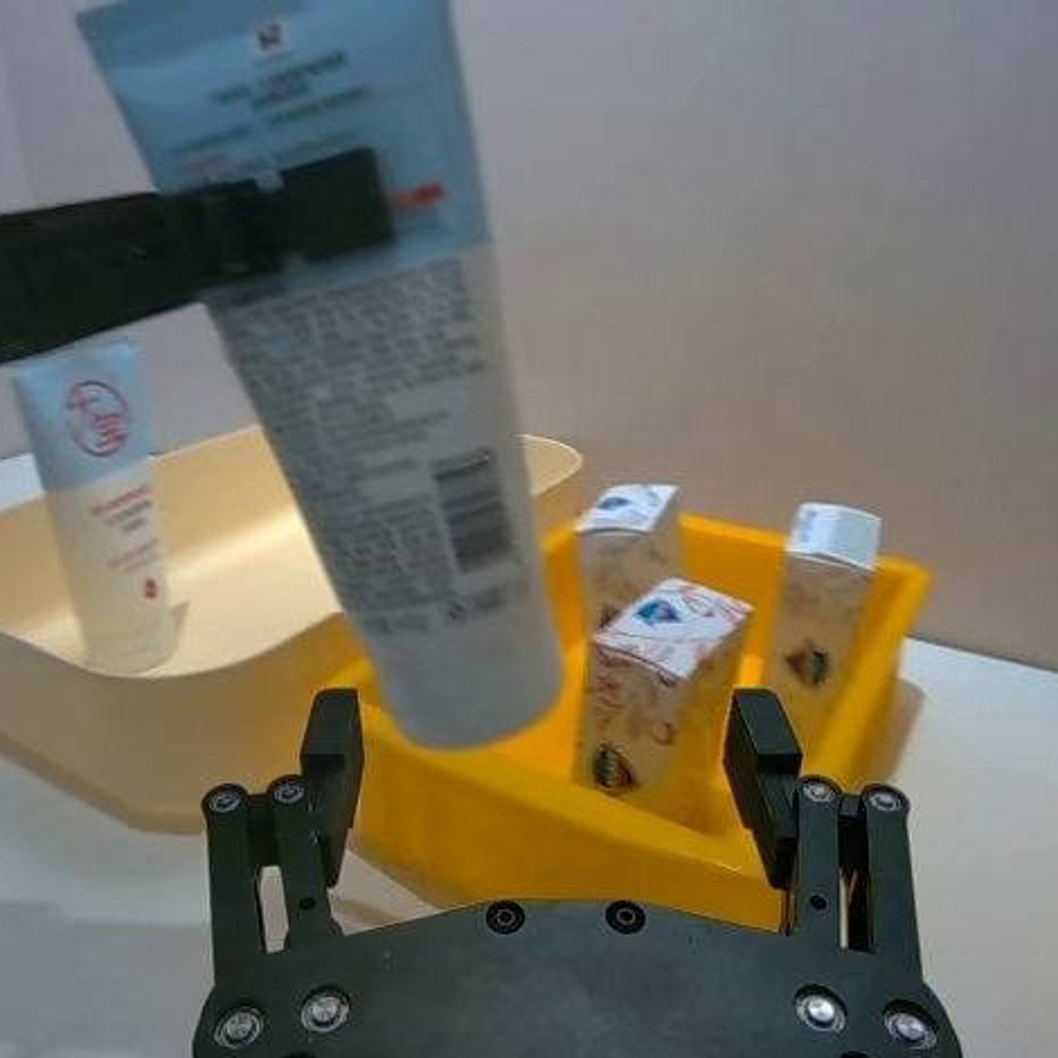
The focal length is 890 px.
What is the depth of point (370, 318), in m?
0.178
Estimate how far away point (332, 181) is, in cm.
16.8
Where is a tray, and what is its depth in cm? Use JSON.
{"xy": [485, 822], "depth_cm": 30.2}
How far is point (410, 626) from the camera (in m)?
0.206
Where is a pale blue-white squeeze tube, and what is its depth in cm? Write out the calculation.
Position in the image: (79, 395)
Opposite edges: (52, 522), (151, 497)
Apparent span = sqrt((151 - 52)**2 + (522 - 497)**2) = 102 px
Physical span ~ 5.0 cm
Distance from the camera = focal length * physical span / apparent span = 890 * 5.0 / 102 = 43.6 cm
